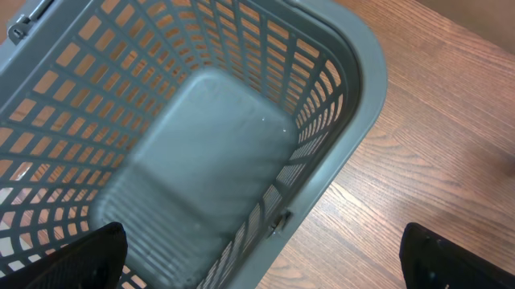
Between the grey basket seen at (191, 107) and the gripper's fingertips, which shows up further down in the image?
the gripper's fingertips
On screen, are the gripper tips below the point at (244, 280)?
no
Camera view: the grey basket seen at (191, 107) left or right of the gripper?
left
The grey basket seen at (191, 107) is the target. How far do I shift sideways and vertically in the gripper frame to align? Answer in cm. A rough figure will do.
left: 12 centimetres and down: 7 centimetres
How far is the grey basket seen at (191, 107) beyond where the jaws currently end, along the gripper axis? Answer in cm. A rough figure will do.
roughly 38 centimetres
